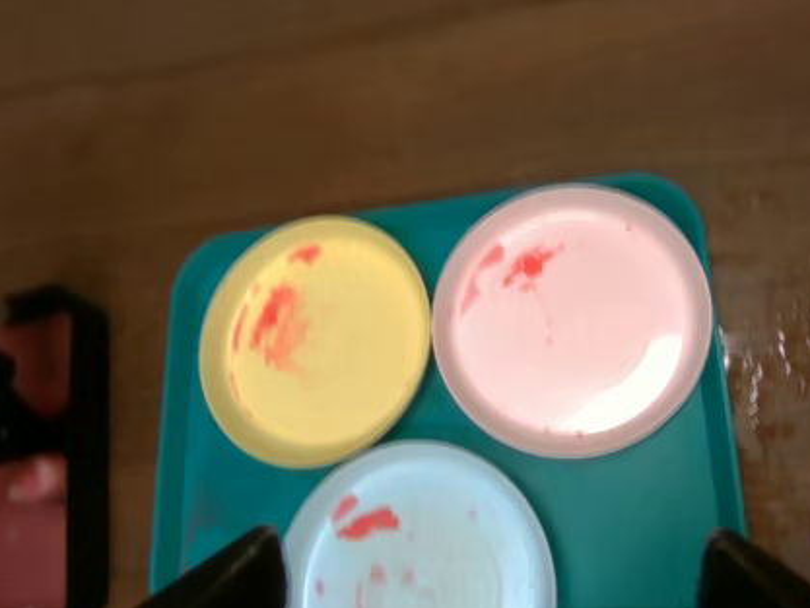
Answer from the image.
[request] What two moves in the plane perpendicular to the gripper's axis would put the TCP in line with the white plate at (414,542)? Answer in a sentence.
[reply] Aligning the claw with the white plate at (414,542) in the gripper's own frame takes 2.0 in left and 9.1 in down.
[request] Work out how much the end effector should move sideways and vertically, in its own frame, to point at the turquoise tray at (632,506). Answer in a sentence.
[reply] To center the turquoise tray at (632,506) on the tool axis, the gripper moves 3.5 in right and 7.8 in down.
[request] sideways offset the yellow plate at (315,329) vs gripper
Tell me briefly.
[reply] Close to 5.3 in left.
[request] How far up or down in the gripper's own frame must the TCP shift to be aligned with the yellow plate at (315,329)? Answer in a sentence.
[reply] The gripper's vertical error to the yellow plate at (315,329), expressed in its own frame, is 5.0 in down.
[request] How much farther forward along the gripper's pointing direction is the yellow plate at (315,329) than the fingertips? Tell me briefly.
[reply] About 14.3 in, forward only.
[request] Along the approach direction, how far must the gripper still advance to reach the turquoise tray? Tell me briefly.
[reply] Something like 9.7 in.
